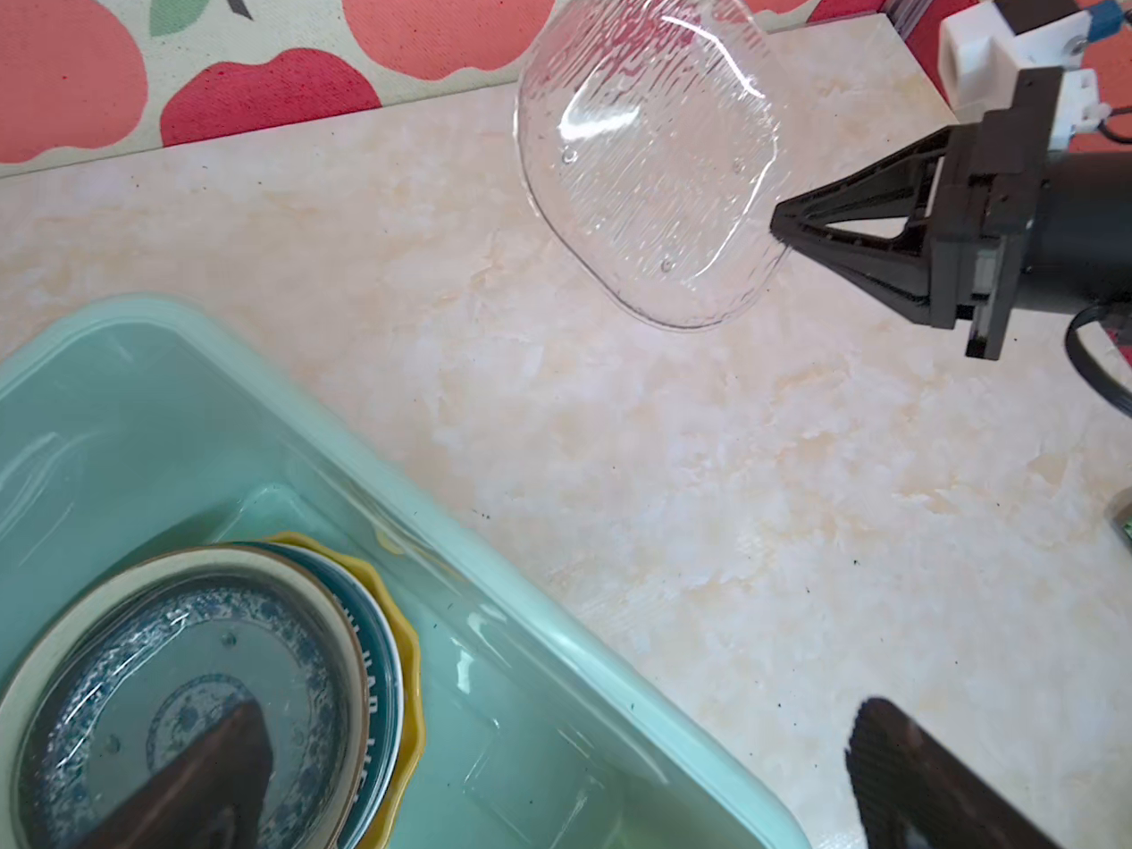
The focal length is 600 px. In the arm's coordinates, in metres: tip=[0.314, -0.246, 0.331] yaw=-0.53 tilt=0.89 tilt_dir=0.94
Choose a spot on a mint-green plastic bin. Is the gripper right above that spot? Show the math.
Mint-green plastic bin: at (132, 442)
Where the gripper would land: (499, 687)
Offset right in the picture ≈ -0.182 m
Offset up in the picture ≈ 0.104 m
Picture right, in the arm's axes = (cos(yaw), sin(yaw)) = (cos(-0.53), sin(-0.53)) = (0.863, -0.506)
Picture up, in the arm's axes = (-sin(yaw), cos(yaw)) = (0.506, 0.863)
Move = offset right × picture right + offset up × picture up = -0.182 × (0.863, -0.506) + 0.104 × (0.506, 0.863) = (-0.104, 0.182) m
Goal = tip + move = (0.314, -0.246) + (-0.104, 0.182) = (0.210, -0.064) m
Length of the move = √((-0.104)² + 0.182²) = 0.210 m
Lined up (within 0.02 m)? 0.210 ≥ 0.02, so no
